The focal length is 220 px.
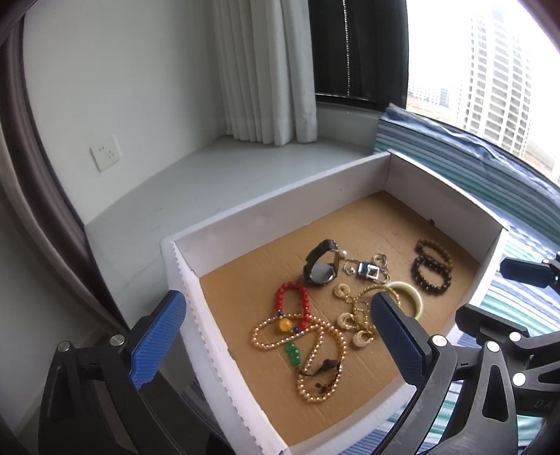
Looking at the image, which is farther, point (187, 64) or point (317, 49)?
point (317, 49)

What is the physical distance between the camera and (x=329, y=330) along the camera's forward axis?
26.5 cm

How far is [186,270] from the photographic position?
0.929ft

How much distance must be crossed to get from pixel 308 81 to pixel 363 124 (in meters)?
0.225

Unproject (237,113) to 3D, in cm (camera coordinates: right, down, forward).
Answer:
(-15.5, -41.8, 72.5)

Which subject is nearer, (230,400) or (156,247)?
(230,400)

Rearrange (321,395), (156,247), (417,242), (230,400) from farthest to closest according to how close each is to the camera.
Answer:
(156,247) → (417,242) → (321,395) → (230,400)

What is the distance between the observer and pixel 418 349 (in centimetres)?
6.3

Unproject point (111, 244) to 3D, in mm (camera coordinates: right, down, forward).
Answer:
(-418, 42, 435)

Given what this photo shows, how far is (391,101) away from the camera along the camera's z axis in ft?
1.987

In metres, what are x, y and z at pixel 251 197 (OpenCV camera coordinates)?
(-0.066, -0.069, 0.511)

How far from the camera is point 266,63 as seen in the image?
0.542 meters

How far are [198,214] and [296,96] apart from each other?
18.91 inches

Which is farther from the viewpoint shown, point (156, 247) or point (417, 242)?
point (156, 247)

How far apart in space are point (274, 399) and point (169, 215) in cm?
45.6

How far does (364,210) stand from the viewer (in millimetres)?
434

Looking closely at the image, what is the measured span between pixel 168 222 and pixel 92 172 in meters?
0.358

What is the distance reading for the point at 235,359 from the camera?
245mm

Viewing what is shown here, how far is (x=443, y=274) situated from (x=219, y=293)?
37.5cm

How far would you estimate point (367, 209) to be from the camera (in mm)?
437

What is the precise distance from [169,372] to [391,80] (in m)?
0.932

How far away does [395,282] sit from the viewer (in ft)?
0.956

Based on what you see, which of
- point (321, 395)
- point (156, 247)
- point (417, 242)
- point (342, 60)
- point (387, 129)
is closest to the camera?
point (321, 395)
